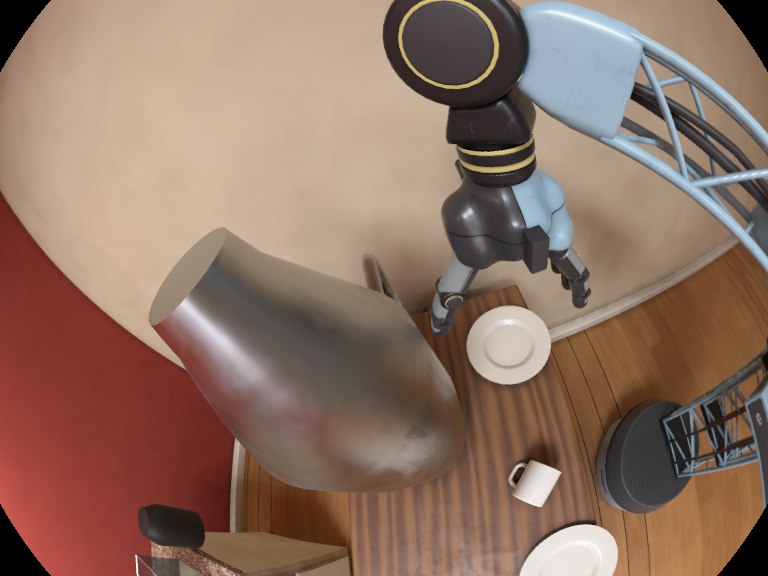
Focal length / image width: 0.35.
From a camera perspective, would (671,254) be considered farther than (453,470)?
Yes

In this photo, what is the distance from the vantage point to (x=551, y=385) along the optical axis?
59.8 centimetres

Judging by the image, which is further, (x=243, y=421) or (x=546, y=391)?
(x=546, y=391)

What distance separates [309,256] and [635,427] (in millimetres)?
1642

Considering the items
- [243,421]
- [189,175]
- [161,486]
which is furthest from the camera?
[161,486]

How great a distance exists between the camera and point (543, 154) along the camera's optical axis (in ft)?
2.13

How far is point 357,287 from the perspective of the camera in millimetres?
292

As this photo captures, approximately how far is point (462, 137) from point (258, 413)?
0.24 meters

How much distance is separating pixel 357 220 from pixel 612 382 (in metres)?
1.69

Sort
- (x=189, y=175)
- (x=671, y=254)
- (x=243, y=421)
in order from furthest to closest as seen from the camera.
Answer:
(x=671, y=254) > (x=189, y=175) > (x=243, y=421)

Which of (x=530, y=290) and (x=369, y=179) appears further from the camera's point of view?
(x=530, y=290)

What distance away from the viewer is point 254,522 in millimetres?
1284

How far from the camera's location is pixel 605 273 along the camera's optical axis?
1.09 metres

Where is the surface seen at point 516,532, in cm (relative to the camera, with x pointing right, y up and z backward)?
(32.2, -59.5, -39.0)

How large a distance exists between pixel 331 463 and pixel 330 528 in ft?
5.60

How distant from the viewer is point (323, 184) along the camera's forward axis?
70.5cm

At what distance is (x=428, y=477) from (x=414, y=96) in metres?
0.82

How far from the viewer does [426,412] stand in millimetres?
258

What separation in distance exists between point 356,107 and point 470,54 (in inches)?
22.87

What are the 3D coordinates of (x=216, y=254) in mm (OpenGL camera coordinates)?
(-114, 23, -155)

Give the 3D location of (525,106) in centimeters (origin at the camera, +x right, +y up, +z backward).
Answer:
(8.9, 11.4, -12.3)

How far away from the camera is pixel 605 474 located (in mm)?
723

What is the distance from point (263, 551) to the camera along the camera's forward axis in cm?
75.7
